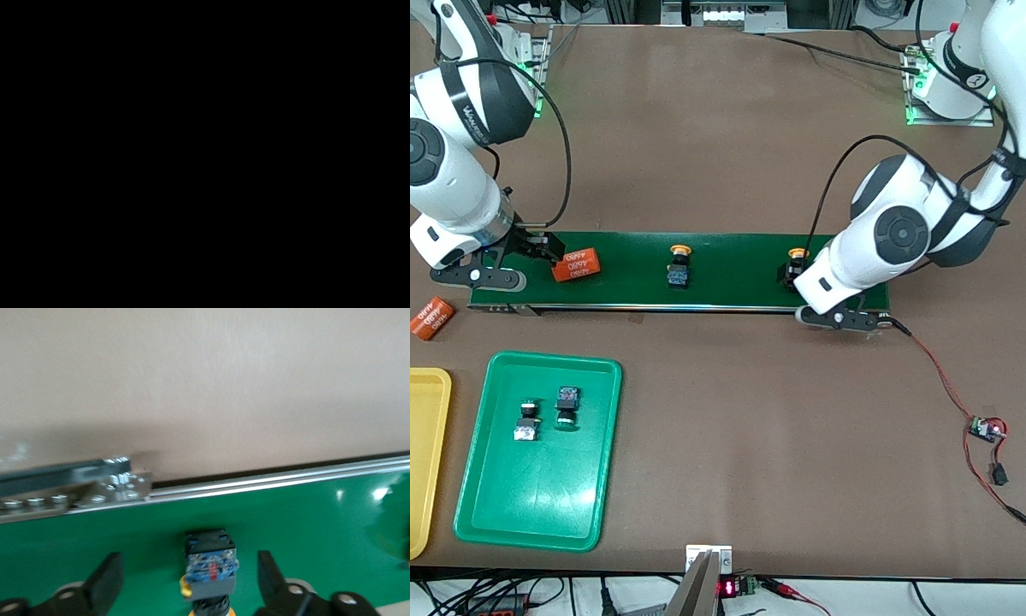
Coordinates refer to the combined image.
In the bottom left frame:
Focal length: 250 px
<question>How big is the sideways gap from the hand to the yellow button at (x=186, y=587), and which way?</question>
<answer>Left 0.005 m</answer>
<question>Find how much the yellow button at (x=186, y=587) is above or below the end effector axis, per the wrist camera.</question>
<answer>Down 0.029 m</answer>
